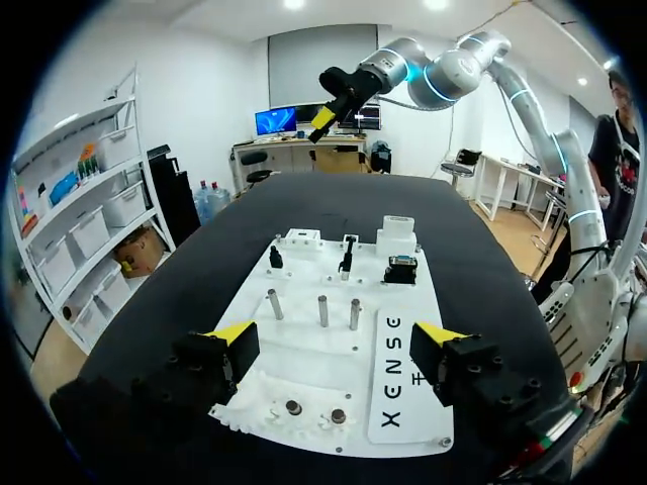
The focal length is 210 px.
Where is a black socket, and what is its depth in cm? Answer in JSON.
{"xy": [401, 269], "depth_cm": 24.2}
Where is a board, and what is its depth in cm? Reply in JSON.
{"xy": [404, 405], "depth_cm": 13.3}
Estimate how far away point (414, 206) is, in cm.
49.9
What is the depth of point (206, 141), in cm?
185.7
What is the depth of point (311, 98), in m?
2.52
